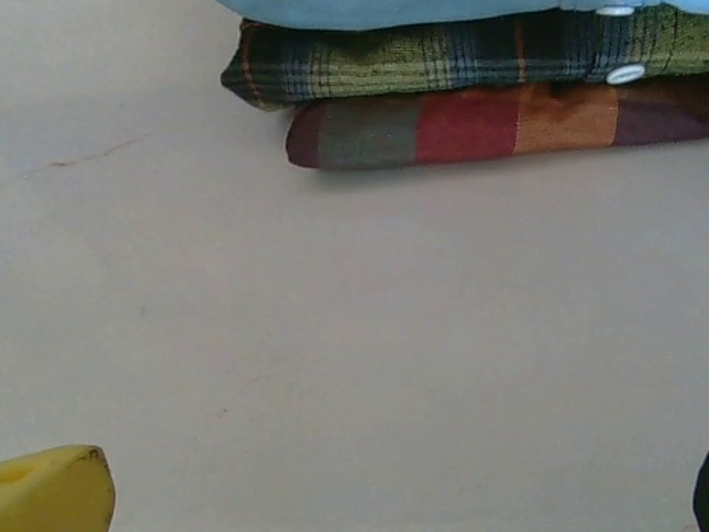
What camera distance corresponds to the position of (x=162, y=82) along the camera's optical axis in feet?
0.996

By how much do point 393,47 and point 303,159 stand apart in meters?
0.051

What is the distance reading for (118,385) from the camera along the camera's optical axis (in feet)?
0.640

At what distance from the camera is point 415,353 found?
17.7 centimetres

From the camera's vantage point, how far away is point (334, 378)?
0.179m

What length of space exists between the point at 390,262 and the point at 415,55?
0.072 metres

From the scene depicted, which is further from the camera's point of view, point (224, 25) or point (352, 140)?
point (224, 25)

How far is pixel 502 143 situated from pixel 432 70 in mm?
35

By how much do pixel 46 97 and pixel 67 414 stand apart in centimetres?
19.8

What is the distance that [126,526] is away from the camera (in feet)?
0.541

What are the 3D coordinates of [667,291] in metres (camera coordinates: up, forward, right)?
(-0.008, 0.170, 0.093)

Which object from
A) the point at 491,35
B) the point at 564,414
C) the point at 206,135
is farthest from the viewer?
the point at 206,135

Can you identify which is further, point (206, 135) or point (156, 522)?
point (206, 135)

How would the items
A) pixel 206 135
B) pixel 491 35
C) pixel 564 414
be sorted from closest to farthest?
pixel 564 414, pixel 491 35, pixel 206 135

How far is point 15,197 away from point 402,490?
8.56 inches

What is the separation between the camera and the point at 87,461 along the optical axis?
0.091 metres

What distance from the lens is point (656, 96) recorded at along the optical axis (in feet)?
0.649

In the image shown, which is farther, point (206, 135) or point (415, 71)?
point (206, 135)

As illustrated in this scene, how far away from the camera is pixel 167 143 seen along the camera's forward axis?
0.271m

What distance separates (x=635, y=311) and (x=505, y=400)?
1.88 inches

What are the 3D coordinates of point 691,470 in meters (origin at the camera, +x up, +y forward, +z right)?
(-0.050, 0.140, 0.083)

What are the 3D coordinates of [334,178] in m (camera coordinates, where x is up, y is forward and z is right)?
(0.034, 0.232, -0.008)

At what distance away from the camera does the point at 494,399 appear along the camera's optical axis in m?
0.163
